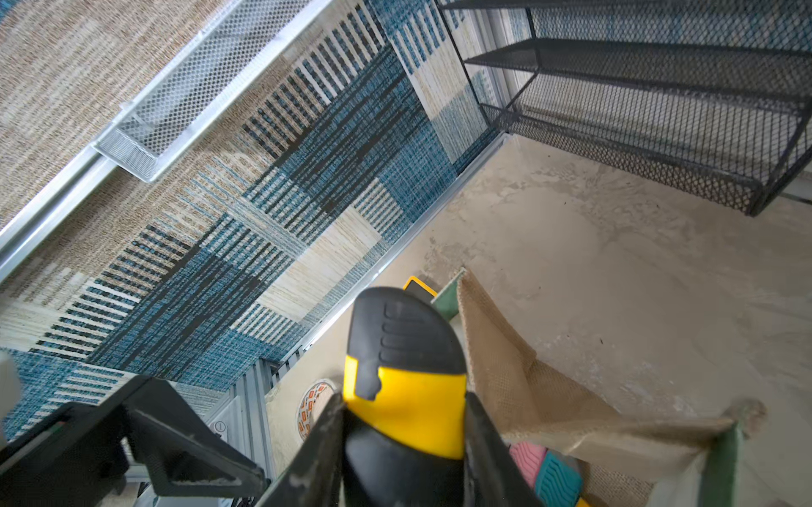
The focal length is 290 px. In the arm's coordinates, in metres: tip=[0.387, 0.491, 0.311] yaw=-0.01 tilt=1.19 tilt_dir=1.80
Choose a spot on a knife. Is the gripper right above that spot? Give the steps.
Knife: pixel (404, 385)
Going straight down, the gripper lands at: (402, 413)
Error right in the image ~ 0.013 m
Error up in the image ~ 0.002 m
Image right, in the arm's axes = (cos(yaw), sin(yaw)) = (cos(-0.01), sin(-0.01)) = (1.000, -0.010)
Image up, in the arm's axes = (-sin(yaw), cos(yaw)) = (0.010, 1.000)
Move = error right * image right + error up * image up = 0.013 * (1.000, -0.010) + 0.002 * (0.010, 1.000) = (0.013, 0.002) m
New position = tip + move = (0.387, 0.491) + (0.013, 0.002) = (0.400, 0.493) m
Distance to move = sqrt(0.013**2 + 0.002**2) = 0.013 m
Lined up (within 0.02 m)? 0.013 < 0.02, so yes
